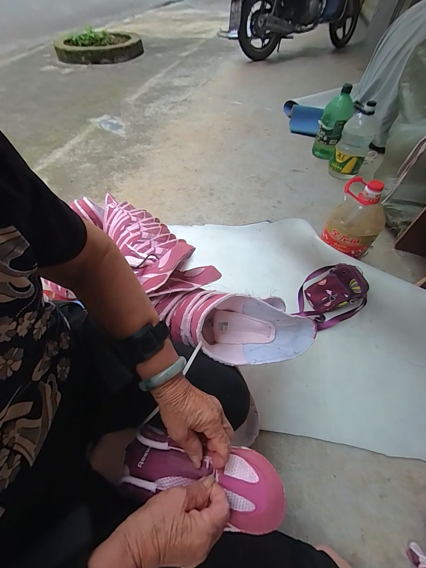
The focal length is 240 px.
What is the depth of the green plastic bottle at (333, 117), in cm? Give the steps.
Edge pixels: (352, 84), (315, 156)
True size ≈ 46.9 cm
Size in pixels = sqrt((352 - 315)^2 + (156 - 84)^2) = 81 px
Distance = focal length * true size / size in pixels = 240 * 46.9 / 81 = 139.0 cm
